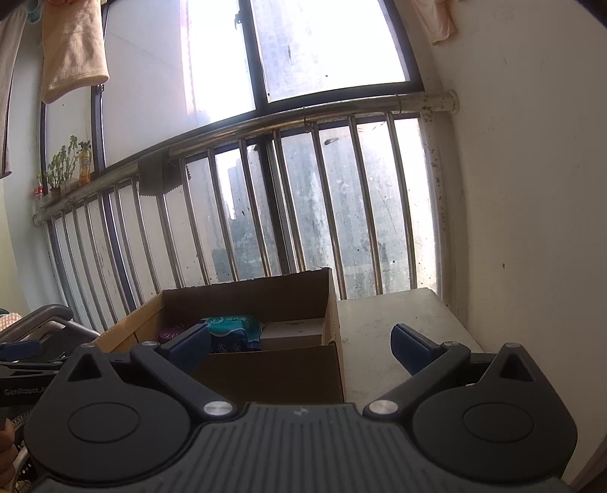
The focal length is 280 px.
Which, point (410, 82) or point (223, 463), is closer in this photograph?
point (223, 463)

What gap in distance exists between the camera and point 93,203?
3.342ft

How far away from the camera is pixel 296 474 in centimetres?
3.8

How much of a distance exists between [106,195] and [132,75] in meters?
0.594

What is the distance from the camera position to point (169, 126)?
993 millimetres

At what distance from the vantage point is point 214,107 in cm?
96.4

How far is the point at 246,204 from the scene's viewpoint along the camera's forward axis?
0.988 metres

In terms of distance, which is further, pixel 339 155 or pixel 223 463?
pixel 339 155

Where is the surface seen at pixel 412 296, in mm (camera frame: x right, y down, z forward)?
(216, 79, 526)

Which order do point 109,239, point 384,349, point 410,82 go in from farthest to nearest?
point 109,239 → point 410,82 → point 384,349

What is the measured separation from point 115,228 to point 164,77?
0.708m

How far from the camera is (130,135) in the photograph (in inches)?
39.92

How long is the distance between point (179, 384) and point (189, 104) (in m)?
1.202

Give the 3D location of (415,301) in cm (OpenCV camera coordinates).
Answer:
(21.3, 8.6, 50.0)

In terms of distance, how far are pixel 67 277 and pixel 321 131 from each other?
141.4cm

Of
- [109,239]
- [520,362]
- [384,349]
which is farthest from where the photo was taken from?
[109,239]

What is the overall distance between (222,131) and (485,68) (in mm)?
852

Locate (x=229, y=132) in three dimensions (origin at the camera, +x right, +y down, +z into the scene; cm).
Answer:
(-25.5, -42.8, 87.5)

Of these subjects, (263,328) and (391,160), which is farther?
(391,160)

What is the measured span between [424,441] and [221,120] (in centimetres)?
112.6

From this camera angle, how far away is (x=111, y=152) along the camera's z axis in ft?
3.427

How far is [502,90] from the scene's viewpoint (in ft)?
1.519

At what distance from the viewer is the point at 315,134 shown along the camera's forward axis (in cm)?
84.8
